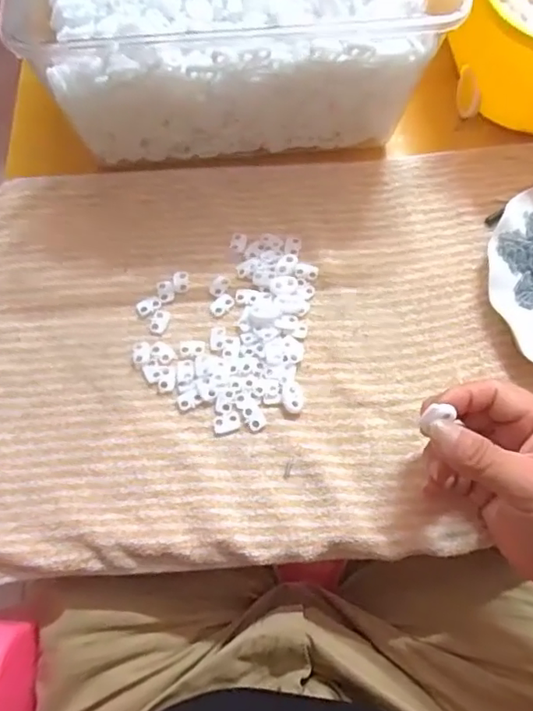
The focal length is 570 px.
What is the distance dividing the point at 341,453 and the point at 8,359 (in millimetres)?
257

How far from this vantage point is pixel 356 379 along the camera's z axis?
0.42m

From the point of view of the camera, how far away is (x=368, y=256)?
0.46 m

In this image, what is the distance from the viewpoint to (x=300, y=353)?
16.81 inches

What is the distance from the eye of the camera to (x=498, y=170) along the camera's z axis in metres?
0.49

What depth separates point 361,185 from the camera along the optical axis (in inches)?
18.99

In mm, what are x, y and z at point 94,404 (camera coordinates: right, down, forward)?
(-125, 35, 414)

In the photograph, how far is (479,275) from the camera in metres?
0.45

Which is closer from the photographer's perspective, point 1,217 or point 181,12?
point 181,12

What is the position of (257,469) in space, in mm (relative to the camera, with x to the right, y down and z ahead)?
(-6, 79, 396)

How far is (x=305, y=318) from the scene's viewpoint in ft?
1.43

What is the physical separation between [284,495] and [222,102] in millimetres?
287

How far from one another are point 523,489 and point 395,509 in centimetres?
10.0

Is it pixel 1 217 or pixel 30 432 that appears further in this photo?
pixel 1 217

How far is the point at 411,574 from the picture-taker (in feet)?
1.61

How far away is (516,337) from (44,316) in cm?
35.3

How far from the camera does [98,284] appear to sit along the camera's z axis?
0.45m

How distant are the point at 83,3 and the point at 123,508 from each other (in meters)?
0.36

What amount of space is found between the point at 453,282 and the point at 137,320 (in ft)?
0.81

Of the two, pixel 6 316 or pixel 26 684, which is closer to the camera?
pixel 26 684

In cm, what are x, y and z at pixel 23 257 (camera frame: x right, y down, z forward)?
(-19.2, -7.7, 45.2)
